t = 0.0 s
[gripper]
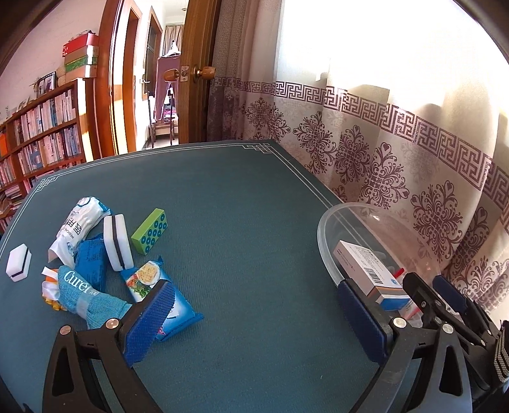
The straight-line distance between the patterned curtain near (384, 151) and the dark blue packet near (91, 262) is 0.451 m.
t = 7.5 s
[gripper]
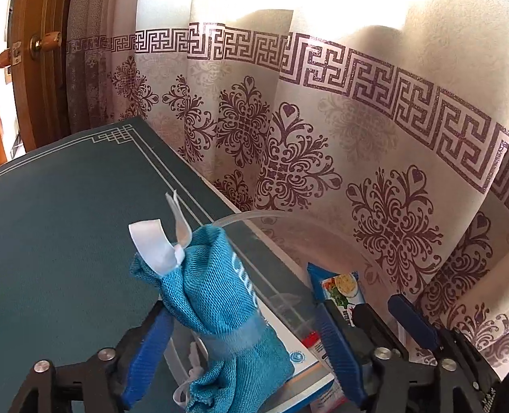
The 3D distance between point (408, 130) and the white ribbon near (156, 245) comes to 0.194 m.
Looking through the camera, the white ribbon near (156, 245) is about 0.092 m away.
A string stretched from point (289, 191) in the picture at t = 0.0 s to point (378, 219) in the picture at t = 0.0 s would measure 0.178 m.
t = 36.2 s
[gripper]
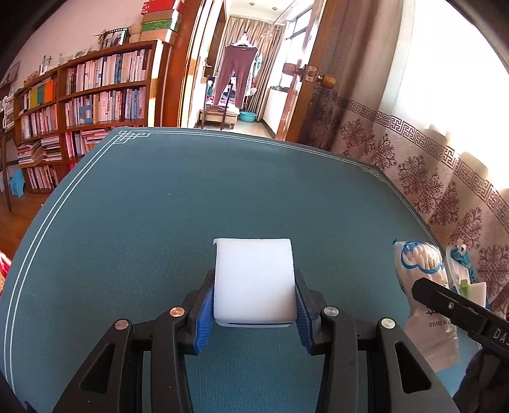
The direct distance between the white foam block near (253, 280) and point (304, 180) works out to 0.272 m.
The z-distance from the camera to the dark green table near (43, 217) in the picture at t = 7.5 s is 0.228 m.
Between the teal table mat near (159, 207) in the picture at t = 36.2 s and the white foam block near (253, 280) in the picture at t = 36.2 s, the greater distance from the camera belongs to the teal table mat.
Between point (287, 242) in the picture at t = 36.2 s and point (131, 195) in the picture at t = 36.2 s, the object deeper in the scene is point (131, 195) in the picture at t = 36.2 s.
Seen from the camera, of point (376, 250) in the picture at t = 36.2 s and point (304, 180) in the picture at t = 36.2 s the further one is point (304, 180) in the picture at t = 36.2 s.
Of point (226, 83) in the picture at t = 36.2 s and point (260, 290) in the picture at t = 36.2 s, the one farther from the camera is point (226, 83) in the picture at t = 36.2 s.
